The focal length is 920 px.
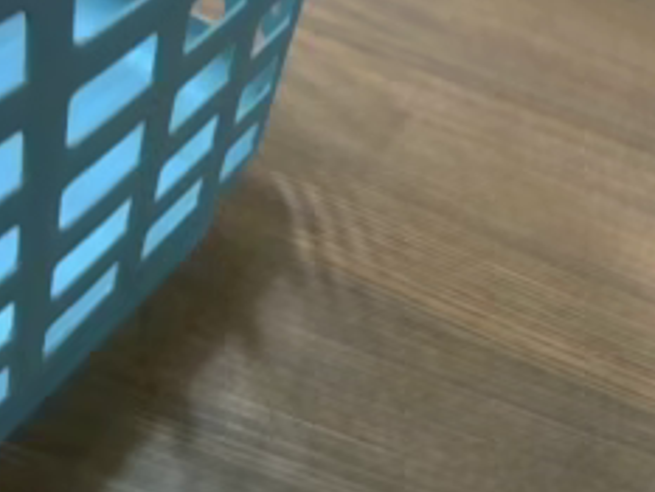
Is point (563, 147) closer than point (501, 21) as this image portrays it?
Yes

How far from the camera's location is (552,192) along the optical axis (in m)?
0.359

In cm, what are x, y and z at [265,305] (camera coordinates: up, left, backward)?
(-1.9, 1.8, -29.7)

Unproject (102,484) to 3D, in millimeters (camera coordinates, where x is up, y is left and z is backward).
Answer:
(-61, 56, -248)

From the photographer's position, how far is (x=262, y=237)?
31.6 cm

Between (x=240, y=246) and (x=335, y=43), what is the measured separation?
5.17 inches

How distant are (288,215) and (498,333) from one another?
3.31 inches

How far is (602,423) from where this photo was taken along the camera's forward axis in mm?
284

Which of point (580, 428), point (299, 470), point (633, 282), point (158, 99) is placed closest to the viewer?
point (158, 99)

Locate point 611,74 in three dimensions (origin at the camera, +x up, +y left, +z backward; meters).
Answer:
(0.084, -0.138, -0.428)

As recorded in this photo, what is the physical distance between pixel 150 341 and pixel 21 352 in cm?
8.0

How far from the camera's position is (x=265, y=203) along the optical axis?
328 mm

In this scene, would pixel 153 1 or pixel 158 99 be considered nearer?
pixel 153 1

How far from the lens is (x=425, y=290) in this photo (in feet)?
1.022

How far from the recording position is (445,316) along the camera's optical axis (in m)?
0.305

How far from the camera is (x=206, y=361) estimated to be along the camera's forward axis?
10.97 inches

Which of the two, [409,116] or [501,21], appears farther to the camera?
[501,21]

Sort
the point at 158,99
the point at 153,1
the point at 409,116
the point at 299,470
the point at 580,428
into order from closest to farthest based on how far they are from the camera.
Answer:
the point at 153,1 → the point at 158,99 → the point at 299,470 → the point at 580,428 → the point at 409,116

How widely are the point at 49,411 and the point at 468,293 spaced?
0.443 feet

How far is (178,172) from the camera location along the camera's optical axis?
0.782 ft

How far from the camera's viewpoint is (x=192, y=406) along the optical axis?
268 millimetres

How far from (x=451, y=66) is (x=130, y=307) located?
20.6 centimetres

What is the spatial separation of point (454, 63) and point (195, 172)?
0.656ft
